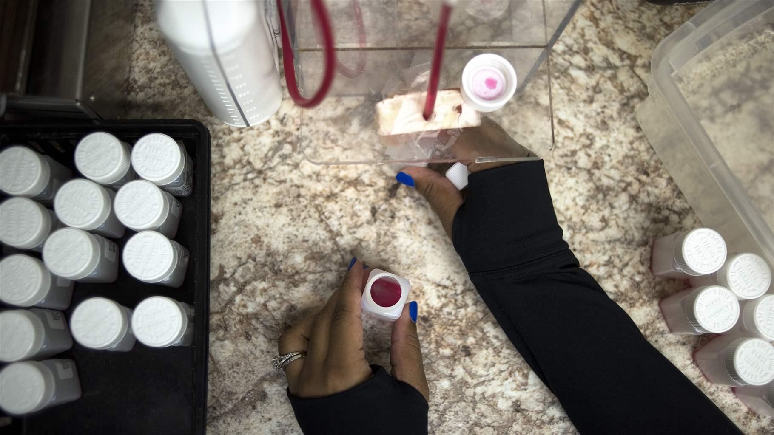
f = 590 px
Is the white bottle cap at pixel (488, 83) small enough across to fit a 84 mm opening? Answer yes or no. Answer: yes
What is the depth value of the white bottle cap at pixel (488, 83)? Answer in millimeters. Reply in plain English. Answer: The depth of the white bottle cap at pixel (488, 83) is 470 mm.
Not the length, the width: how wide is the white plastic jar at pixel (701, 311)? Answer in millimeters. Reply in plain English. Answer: The white plastic jar at pixel (701, 311) has a width of 37 mm.
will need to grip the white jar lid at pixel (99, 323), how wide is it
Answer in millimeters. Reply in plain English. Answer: A grasp on the white jar lid at pixel (99, 323) requires a jaw opening of about 42 mm.
